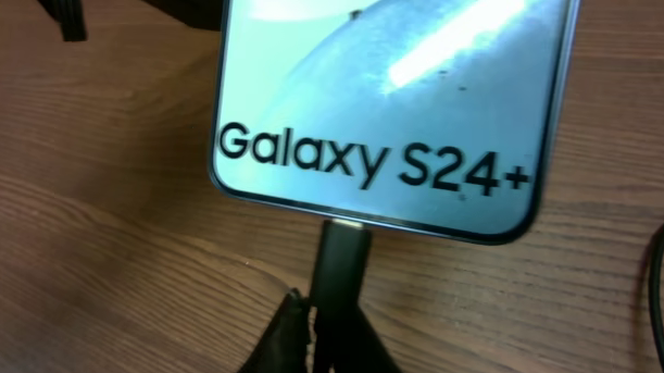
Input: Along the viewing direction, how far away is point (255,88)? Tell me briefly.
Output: Point (255,88) sits 0.083 metres from the camera.
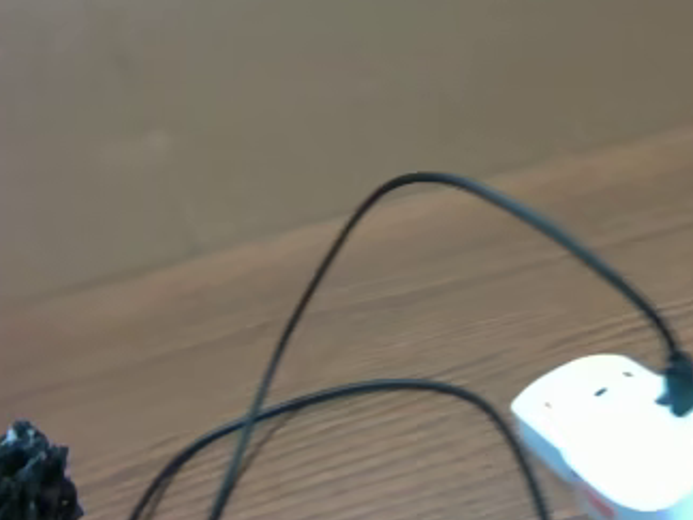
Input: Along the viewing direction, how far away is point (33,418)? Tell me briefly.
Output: Point (33,418) sits 0.502 metres from the camera.
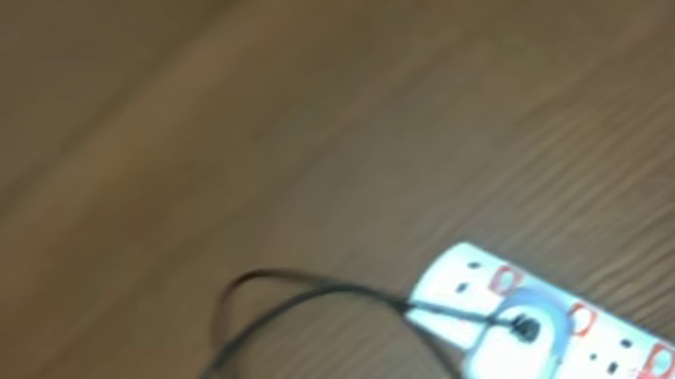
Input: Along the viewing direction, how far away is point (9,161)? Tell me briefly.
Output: Point (9,161) sits 0.618 metres from the camera.
